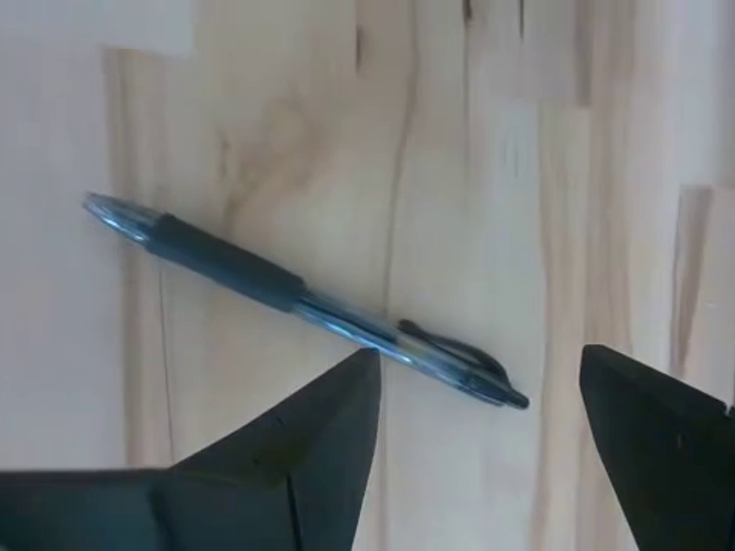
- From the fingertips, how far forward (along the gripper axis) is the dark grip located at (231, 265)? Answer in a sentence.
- In the pointing direction, the distance still to close between the jaws and the dark grip located at (231, 265) is 3.0 centimetres.
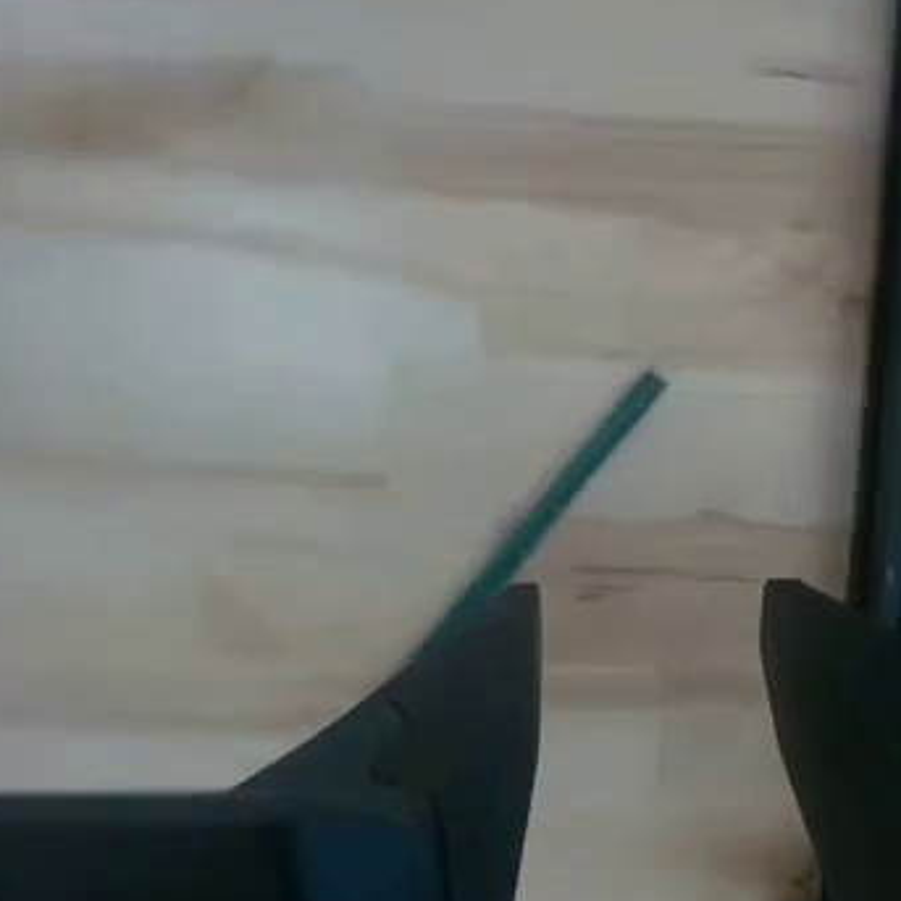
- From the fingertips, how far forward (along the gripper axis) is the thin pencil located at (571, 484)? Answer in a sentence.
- In the pointing direction, the distance still to close between the jaws and the thin pencil located at (571, 484) is 13.5 centimetres.
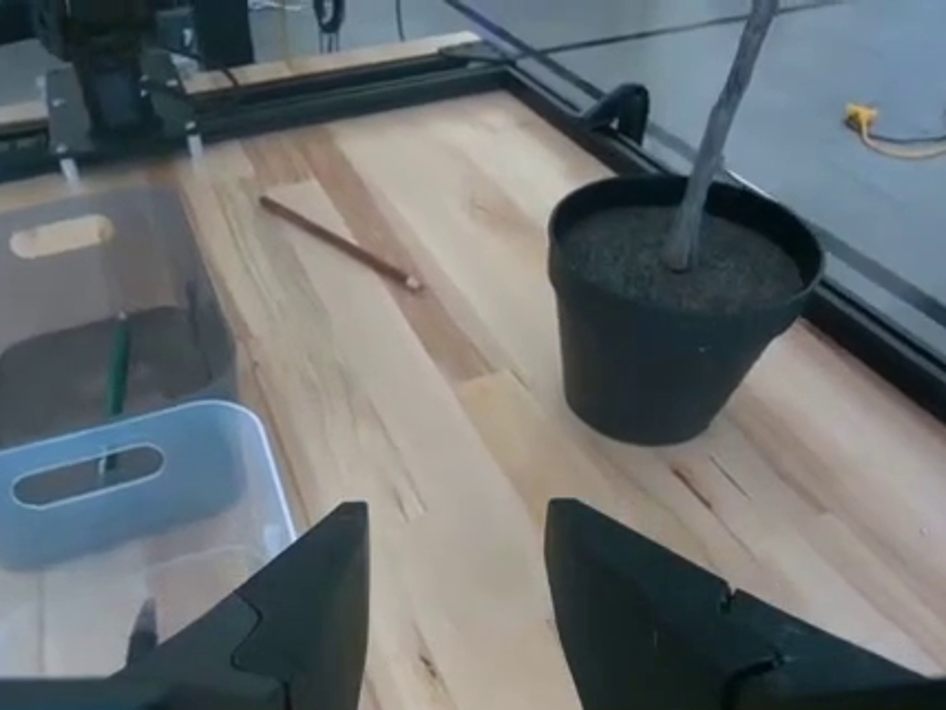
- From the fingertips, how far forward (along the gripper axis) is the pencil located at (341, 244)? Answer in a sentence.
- In the pointing direction, the distance still to close between the jaws and the pencil located at (341, 244) is 42.4 centimetres.
